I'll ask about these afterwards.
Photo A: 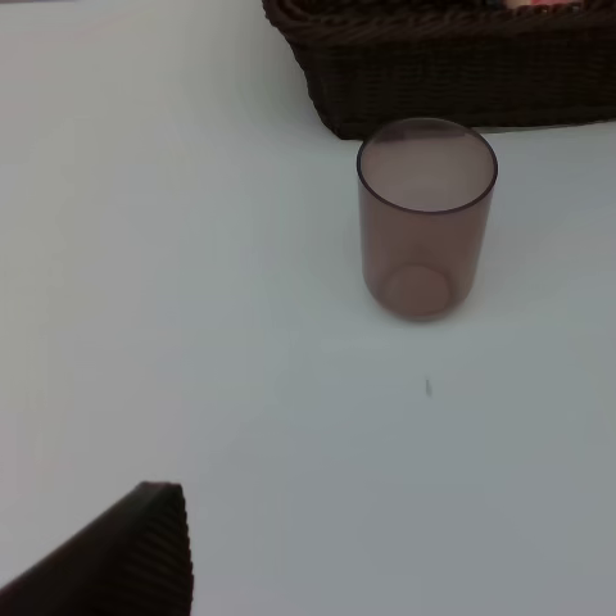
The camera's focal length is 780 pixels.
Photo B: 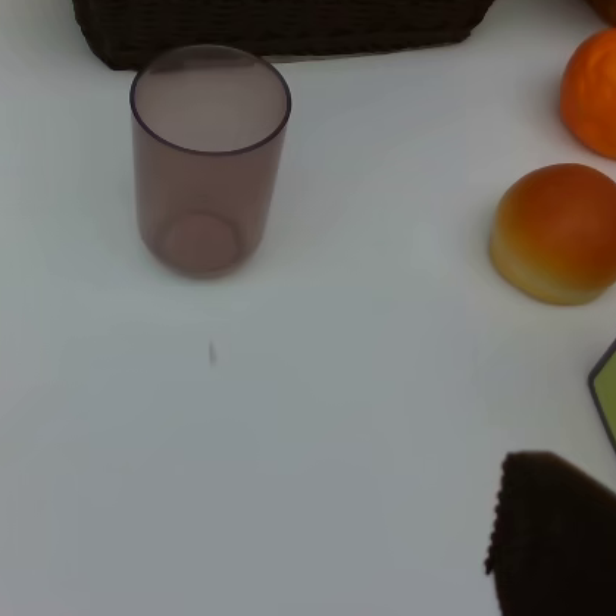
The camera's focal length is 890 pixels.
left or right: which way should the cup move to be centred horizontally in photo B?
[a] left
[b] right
b
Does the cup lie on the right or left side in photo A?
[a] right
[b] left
a
